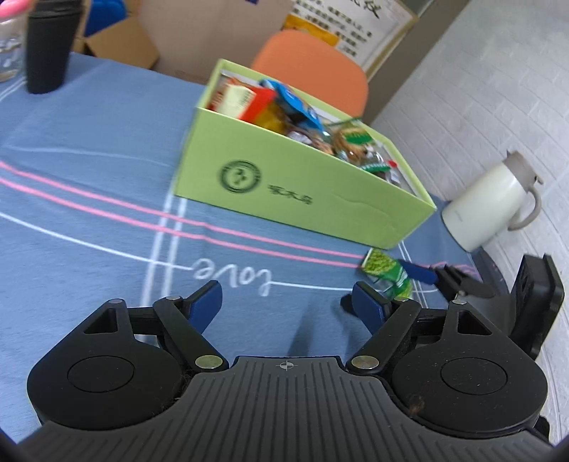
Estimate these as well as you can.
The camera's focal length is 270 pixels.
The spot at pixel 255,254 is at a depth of 23.3 cm.
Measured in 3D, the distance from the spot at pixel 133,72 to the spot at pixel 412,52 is 107.0 cm.
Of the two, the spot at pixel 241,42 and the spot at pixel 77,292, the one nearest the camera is the spot at pixel 77,292.
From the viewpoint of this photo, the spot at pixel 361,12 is 75.4 cm away.
